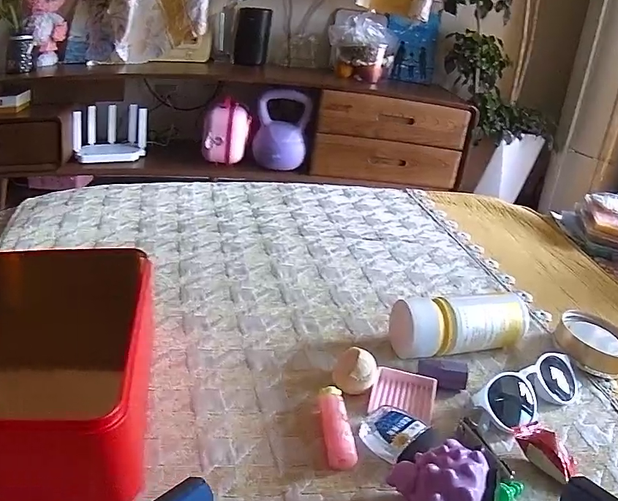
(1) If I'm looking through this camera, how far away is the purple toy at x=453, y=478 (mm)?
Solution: 243 millimetres
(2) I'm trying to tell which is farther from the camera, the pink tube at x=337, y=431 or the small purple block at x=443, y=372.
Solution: the small purple block
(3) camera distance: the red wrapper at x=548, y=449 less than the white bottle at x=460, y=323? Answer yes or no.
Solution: yes
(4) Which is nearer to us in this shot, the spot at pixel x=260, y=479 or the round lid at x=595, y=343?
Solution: the spot at pixel x=260, y=479
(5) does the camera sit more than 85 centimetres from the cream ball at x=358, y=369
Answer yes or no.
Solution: no
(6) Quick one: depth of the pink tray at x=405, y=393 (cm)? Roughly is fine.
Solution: 36 centimetres
